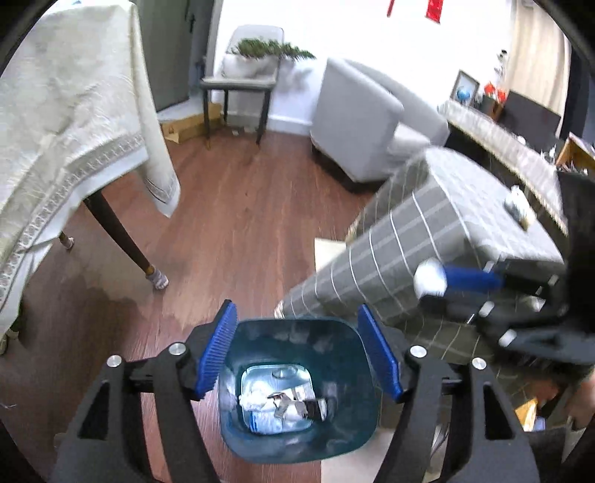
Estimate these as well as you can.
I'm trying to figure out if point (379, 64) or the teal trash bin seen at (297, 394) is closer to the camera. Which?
The teal trash bin seen at (297, 394)
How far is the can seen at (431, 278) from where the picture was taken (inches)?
5.6 inches
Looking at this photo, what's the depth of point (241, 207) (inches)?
36.0 inches
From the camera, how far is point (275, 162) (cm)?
120.7 centimetres
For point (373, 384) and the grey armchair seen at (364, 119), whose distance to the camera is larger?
The grey armchair seen at (364, 119)
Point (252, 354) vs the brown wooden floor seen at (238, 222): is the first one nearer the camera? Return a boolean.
True
